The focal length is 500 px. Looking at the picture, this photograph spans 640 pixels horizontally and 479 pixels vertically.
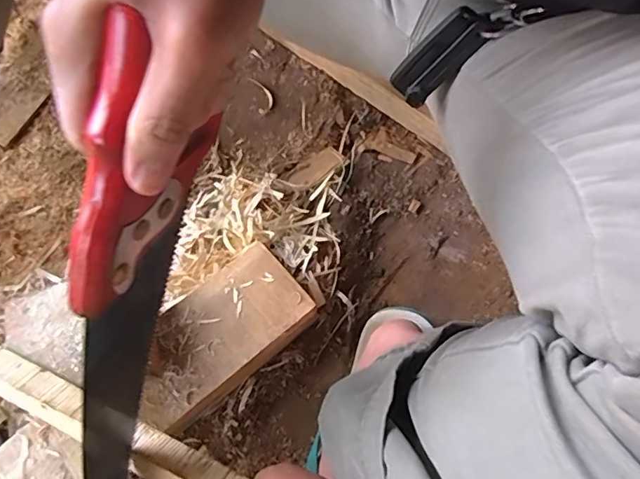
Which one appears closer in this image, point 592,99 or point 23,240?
point 592,99

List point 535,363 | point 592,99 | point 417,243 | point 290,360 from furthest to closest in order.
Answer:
point 417,243, point 290,360, point 592,99, point 535,363

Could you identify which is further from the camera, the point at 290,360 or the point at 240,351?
the point at 290,360

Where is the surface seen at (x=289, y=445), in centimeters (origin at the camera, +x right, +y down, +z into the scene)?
(-3.3, 21.8, 52.1)

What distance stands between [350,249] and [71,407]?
0.33 metres

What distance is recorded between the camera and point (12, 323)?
43.7 cm

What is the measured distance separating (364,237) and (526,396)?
432 mm

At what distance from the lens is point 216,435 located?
1.678 feet

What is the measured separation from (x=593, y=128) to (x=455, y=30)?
0.17 meters

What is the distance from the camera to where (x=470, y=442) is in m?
0.18

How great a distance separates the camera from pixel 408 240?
60.3 centimetres

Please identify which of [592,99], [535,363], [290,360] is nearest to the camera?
[535,363]

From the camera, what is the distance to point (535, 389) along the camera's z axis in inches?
6.29

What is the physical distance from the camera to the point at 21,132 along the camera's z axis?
651mm

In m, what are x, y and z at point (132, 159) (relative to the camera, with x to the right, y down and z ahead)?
(-0.076, -0.032, 0.198)

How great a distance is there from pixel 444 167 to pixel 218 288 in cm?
30.5

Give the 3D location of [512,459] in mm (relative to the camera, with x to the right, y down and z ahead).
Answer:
(58, 67, 153)

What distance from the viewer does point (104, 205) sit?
0.699 feet

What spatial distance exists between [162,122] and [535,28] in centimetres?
23.1

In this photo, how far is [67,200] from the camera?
608mm

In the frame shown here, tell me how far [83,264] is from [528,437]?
186 millimetres

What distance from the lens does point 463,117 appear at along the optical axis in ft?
1.11

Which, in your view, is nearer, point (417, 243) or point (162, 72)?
point (162, 72)
